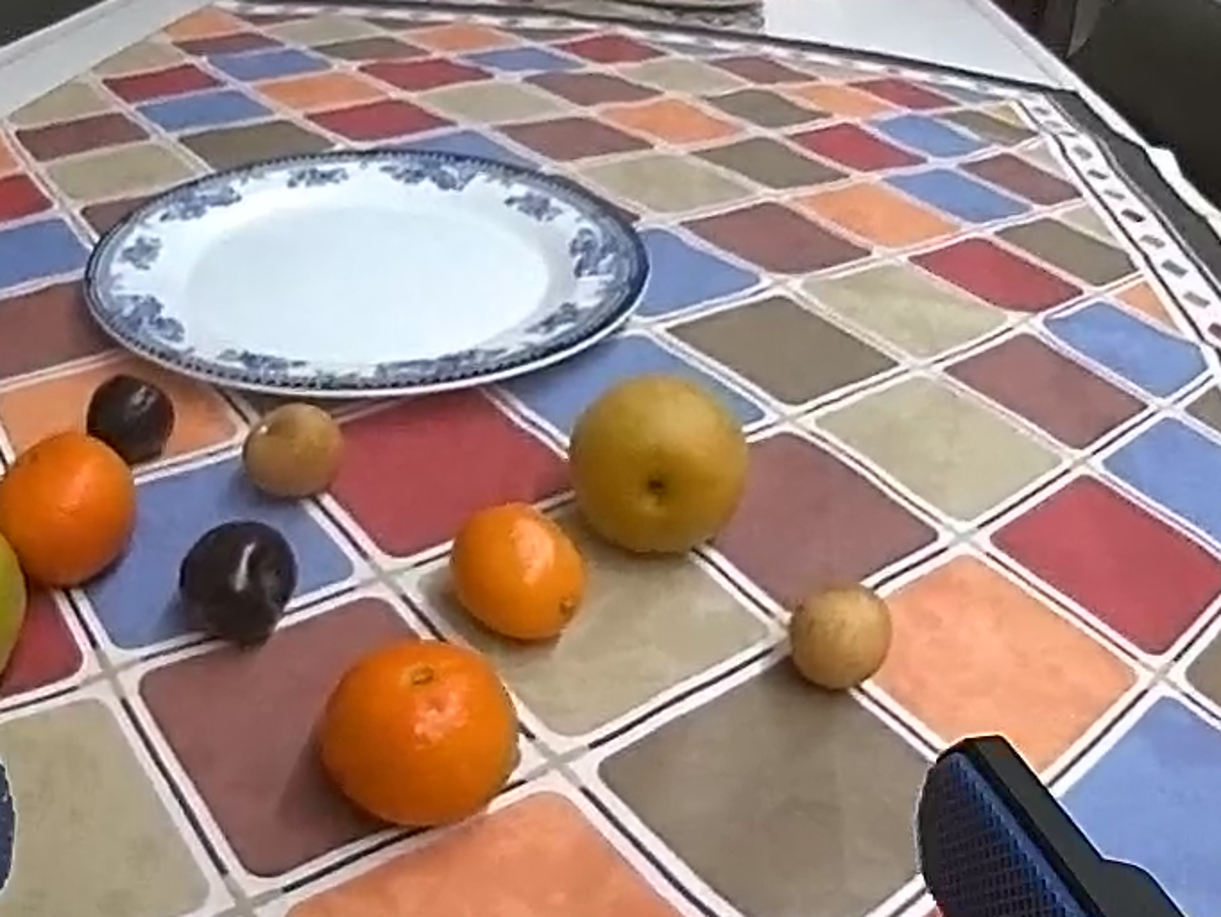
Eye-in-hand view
Looking at the picture, what's the actual width of the orange?
[1] 4.0 cm
[2] 5.6 cm
=> 1
distance camera the orange
[1] 14.5 cm
[2] 20.6 cm
=> 2
